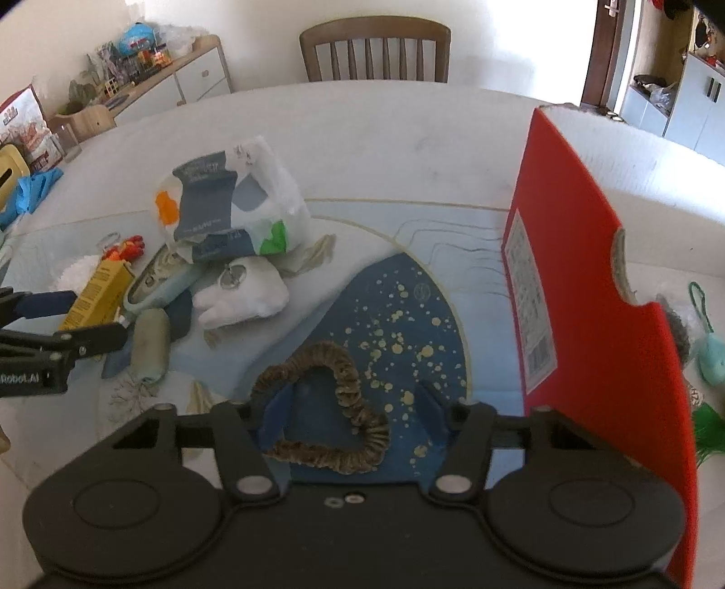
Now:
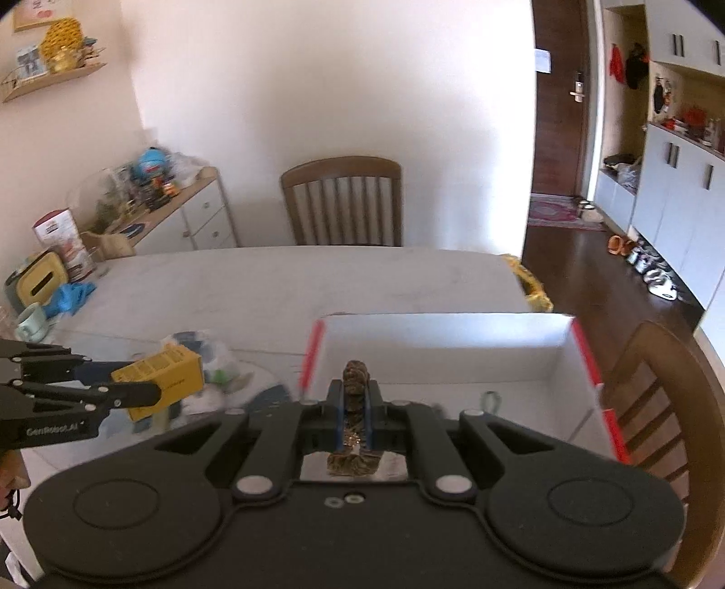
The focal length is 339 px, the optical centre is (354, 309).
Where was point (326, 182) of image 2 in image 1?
[356, 43]
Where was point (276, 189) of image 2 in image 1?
[293, 53]
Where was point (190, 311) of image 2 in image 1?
hidden
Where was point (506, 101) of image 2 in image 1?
out of view
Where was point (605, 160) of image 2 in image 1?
[636, 77]
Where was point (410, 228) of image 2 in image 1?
hidden
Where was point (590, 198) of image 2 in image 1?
[617, 111]
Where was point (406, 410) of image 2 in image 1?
on the gripper
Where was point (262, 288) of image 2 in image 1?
[314, 121]
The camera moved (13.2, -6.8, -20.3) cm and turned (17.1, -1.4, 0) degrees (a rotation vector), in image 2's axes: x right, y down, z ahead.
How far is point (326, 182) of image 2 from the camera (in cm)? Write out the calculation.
Match in image 1: (356, 43)
Lens distortion: too large to triangulate
Depth ≈ 122.4 cm
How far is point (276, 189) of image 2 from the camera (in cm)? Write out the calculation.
Match in image 1: (293, 53)
Lens distortion: too large to triangulate
Depth ≈ 132.5 cm
